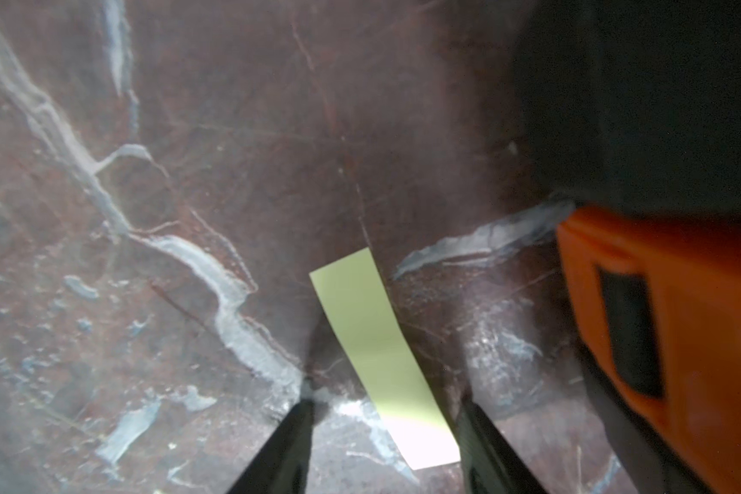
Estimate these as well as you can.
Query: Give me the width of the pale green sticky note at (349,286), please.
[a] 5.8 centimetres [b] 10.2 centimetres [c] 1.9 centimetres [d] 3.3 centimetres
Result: c
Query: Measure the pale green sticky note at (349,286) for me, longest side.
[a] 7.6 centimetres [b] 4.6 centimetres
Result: a
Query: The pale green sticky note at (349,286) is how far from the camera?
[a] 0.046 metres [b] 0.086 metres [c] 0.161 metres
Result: b
